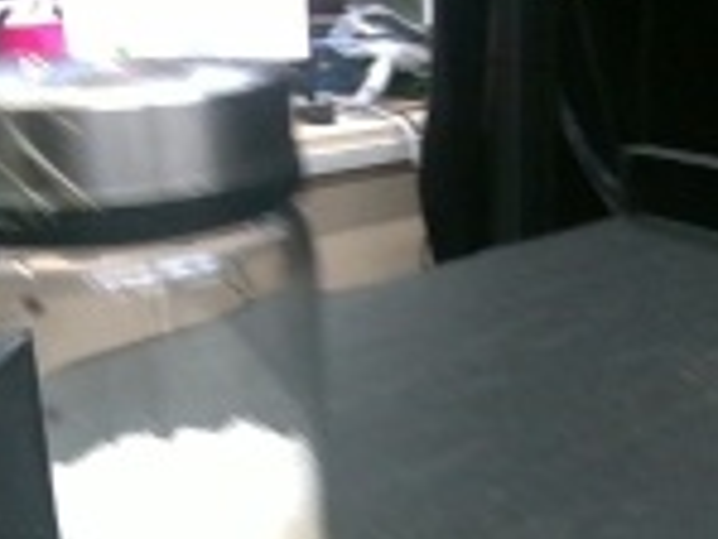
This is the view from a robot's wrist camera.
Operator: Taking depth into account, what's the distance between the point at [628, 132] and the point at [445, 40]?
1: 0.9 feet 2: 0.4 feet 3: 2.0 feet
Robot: 1
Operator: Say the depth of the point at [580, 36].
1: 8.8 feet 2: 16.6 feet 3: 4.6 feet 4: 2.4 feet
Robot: 3
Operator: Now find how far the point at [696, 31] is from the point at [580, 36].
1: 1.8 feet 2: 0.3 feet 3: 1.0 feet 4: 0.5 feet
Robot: 4
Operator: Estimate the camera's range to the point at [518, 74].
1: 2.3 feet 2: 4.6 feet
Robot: 2
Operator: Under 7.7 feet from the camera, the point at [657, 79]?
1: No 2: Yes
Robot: 2
